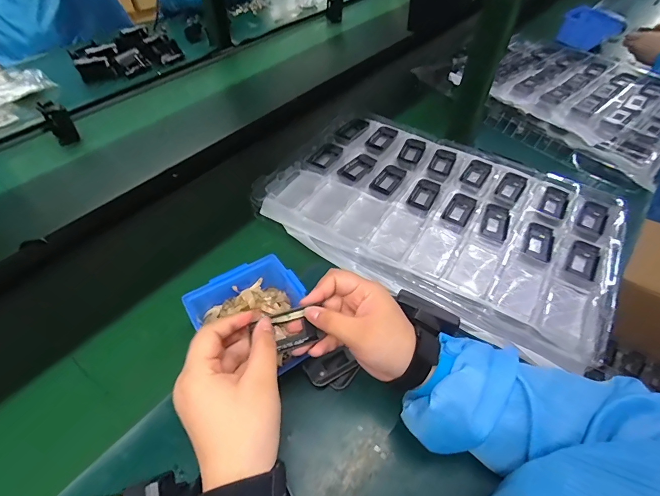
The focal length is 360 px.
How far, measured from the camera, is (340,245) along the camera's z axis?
51.4cm

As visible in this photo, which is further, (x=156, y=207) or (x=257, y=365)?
(x=156, y=207)

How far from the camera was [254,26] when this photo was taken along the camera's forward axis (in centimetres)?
110.4

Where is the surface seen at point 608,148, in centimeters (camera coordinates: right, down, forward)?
(49.3, -17.5, 63.9)

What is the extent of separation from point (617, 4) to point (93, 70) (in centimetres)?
154.1

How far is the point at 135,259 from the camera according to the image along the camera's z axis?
733mm

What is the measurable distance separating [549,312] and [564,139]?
401mm

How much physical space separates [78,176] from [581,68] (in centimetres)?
106.5

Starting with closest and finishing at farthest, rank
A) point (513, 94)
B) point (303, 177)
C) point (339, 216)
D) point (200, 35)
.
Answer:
point (339, 216) < point (303, 177) < point (513, 94) < point (200, 35)

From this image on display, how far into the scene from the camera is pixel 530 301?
1.478ft

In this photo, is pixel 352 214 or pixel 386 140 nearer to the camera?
pixel 352 214

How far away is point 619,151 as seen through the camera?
0.63 metres

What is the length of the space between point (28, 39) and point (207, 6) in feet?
2.01

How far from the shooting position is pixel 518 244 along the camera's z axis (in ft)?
1.67

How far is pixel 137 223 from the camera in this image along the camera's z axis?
737 millimetres

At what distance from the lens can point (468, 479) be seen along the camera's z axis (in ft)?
1.19

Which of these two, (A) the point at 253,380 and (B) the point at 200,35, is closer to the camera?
(A) the point at 253,380

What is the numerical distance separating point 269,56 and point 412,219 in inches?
32.02

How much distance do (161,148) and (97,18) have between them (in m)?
0.66

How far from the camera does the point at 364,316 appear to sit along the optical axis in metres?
0.33

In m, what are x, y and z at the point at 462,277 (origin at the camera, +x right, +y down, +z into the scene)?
(0.177, 0.039, 0.478)

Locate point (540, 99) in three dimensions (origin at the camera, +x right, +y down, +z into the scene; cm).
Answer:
(41.2, -28.8, 71.0)

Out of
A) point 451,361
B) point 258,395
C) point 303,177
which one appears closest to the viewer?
point 258,395
